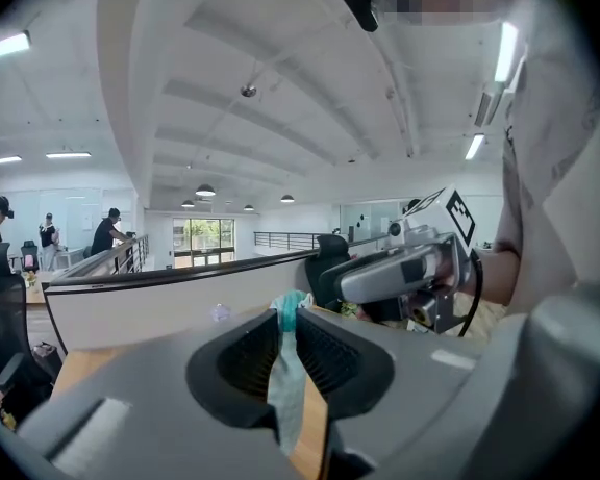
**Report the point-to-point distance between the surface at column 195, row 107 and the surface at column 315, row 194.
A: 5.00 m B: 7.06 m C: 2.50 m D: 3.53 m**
A

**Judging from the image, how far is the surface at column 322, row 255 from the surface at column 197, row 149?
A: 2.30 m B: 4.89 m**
B

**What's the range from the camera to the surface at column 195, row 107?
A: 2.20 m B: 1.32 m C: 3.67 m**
A

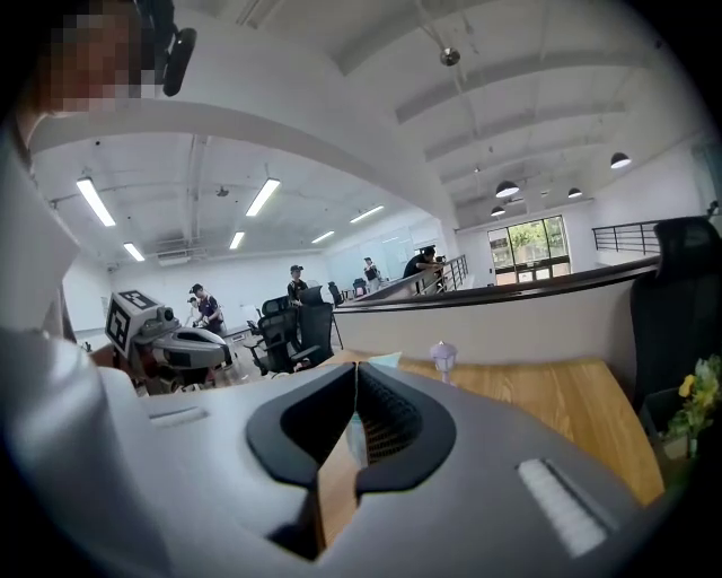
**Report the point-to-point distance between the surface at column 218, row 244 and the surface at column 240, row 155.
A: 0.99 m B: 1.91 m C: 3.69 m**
C

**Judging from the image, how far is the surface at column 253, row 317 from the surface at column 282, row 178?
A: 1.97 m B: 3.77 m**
B

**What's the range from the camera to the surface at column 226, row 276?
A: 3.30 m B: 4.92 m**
B

